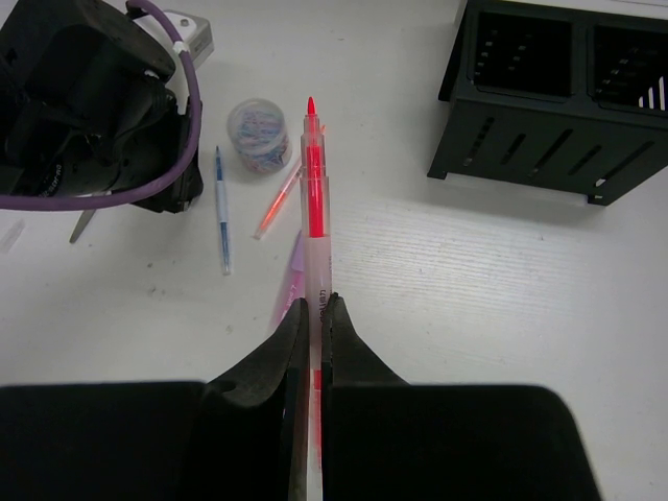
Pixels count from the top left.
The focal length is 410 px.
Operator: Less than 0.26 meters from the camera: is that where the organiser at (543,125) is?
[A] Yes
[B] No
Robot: [B] No
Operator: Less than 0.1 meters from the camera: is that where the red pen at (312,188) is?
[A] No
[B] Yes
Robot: [A] No
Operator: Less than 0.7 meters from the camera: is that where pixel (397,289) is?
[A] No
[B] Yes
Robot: [B] Yes
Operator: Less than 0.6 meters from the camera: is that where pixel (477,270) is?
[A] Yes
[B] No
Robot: [A] Yes
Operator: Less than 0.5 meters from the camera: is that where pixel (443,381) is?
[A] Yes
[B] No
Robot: [A] Yes
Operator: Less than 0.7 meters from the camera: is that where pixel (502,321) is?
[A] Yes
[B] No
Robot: [A] Yes
